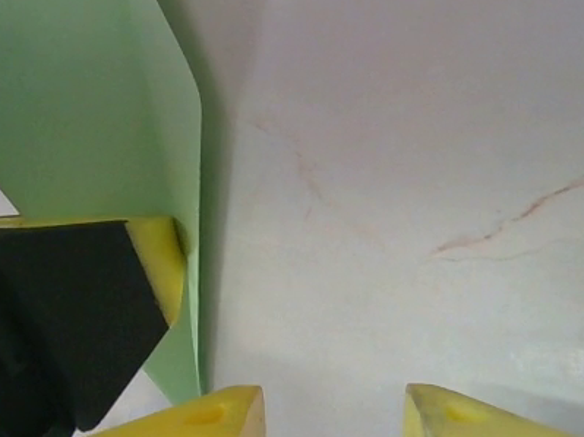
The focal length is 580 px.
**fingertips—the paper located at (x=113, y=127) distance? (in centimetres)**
14.4 centimetres.

